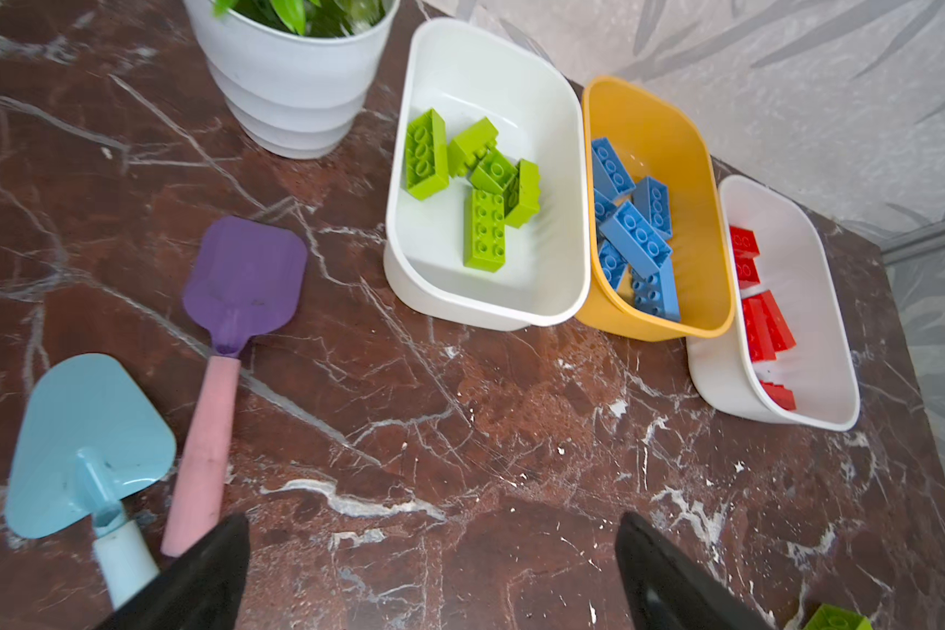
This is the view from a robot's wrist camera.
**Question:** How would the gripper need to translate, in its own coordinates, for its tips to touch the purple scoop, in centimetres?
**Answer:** The hand-frame displacement from the fingertips to the purple scoop is 12.0 cm left, 0.5 cm up and 17.1 cm forward.

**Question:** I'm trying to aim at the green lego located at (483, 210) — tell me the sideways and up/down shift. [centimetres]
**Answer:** Before approaching the green lego located at (483, 210), the arm must first move 4.9 cm right and 2.7 cm up.

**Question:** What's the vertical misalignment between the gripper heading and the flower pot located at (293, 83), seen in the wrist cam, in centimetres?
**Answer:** In the wrist camera image, the vertical offset of the flower pot from the gripper's pointing line is 11.0 cm up.

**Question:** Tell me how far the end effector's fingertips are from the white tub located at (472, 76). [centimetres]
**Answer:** From the end effector fingertips to the white tub located at (472, 76) it is 37.8 cm.

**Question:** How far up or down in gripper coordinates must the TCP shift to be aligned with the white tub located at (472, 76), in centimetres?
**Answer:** In the end effector's frame, the vertical correction needed to align with the white tub located at (472, 76) is 13.0 cm up.

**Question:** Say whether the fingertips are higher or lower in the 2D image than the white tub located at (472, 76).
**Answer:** The fingertips are lower in the 2D image.

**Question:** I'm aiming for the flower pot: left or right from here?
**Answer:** In this image, the flower pot sits on the gripper's left.

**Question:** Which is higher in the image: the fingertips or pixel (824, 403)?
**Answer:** Pixel (824, 403) is higher in the image.

